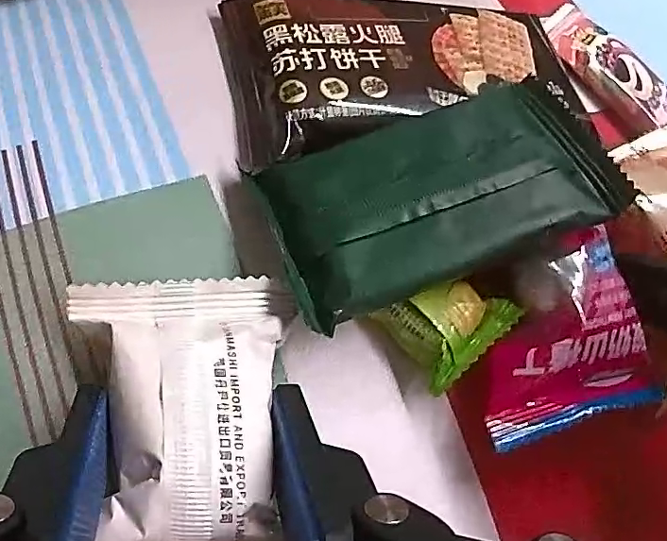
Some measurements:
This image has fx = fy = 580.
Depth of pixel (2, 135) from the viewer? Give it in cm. Roughly 13.8 cm
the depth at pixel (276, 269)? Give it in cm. Roughly 14.5 cm
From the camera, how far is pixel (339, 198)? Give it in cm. Roughly 13.4 cm
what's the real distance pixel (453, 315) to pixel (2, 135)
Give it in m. Roughly 0.127 m
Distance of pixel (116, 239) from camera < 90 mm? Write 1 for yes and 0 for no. 0
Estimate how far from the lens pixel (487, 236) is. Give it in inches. Roughly 5.1 in
